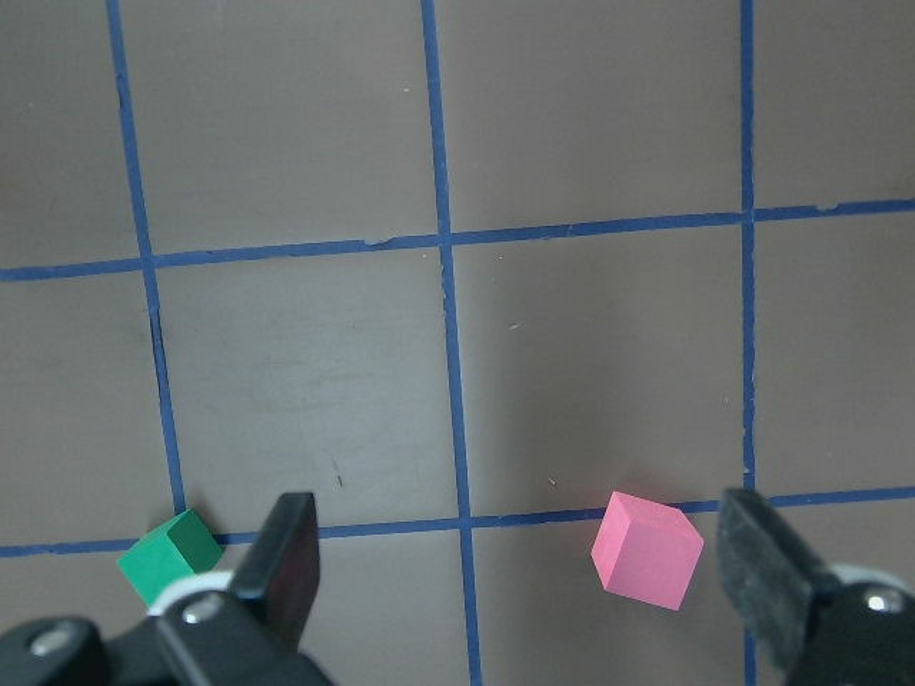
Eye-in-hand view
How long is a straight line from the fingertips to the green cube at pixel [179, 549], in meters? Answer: The fingertips are 0.447 meters from the green cube at pixel [179, 549].
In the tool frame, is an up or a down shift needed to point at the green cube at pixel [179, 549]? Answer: In the tool frame, pointing straight at the green cube at pixel [179, 549] requires the gripper to move down.
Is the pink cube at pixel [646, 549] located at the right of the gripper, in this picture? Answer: Yes.
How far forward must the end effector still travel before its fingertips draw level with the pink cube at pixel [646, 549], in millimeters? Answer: 308 millimeters ahead.
